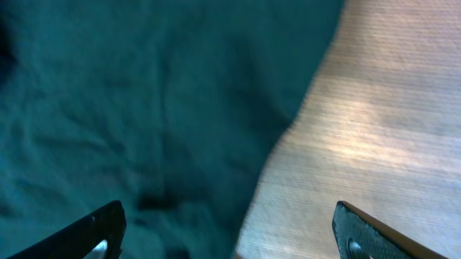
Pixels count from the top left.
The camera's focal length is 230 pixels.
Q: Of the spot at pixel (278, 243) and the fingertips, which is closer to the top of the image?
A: the fingertips
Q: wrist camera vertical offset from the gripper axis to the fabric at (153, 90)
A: 2.9 centimetres up
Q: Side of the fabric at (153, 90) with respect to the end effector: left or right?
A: left
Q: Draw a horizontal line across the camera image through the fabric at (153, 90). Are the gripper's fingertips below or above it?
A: below
